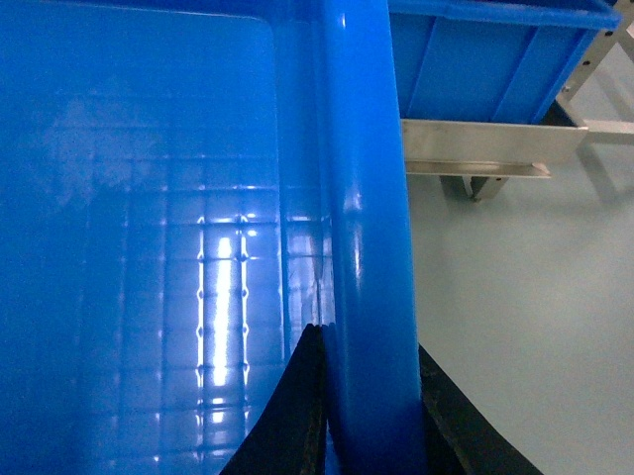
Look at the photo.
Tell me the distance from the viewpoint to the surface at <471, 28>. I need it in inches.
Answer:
The distance between the lens and the surface at <471, 28> is 19.0 in.
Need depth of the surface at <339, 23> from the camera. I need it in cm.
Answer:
From the lens, the surface at <339, 23> is about 8.6 cm away.
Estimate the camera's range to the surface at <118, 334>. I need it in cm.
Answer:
The surface at <118, 334> is at a depth of 21.2 cm.
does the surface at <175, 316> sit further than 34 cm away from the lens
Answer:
no
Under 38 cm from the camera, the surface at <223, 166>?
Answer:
yes
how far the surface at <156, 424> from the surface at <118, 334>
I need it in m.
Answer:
The distance separating the surface at <156, 424> and the surface at <118, 334> is roughly 0.051 m.
